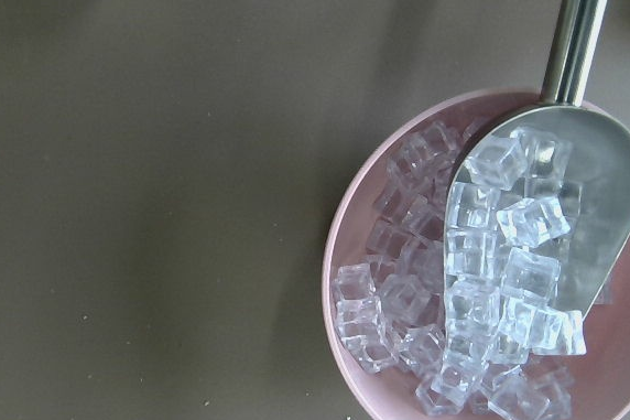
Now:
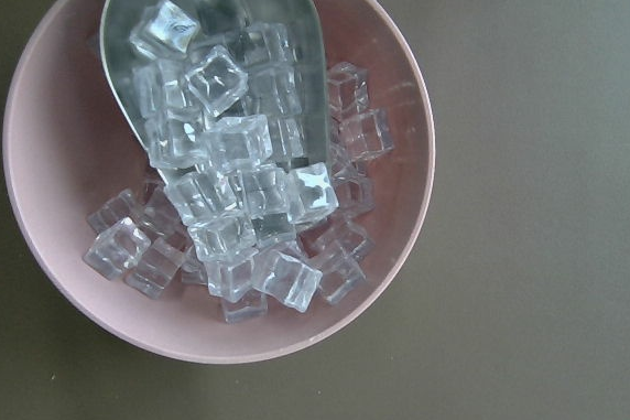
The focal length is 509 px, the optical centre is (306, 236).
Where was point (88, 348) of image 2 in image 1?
[248, 384]
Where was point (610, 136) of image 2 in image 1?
out of view
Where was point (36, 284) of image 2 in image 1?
[222, 311]
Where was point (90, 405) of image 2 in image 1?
out of view
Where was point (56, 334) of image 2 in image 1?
[223, 362]
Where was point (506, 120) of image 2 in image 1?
out of view
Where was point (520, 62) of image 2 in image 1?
out of view
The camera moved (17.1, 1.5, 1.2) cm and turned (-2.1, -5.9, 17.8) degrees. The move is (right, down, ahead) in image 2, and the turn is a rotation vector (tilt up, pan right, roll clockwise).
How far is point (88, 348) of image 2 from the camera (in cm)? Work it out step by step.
Same point in image 1: (248, 384)
Lens distortion: small
Without the rotation = (248, 384) rotated by (2.1, 5.9, -17.8) degrees = (345, 366)
Disparity in x = 345 - 88 = 257 px
Pixels from centre = 345 - 306 = 39 px
Depth = (focal length × move right - pixels from centre × move ahead) / disparity = (509 × 17.1 - 39 × 1.2) / 257 = (8703.9 - 46.8) / 257 = 8657.1 / 257 = 33.7 cm
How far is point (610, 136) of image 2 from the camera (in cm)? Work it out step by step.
Same point in image 1: out of view, so can't triangulate
Estimated depth ≈ 34.1 cm
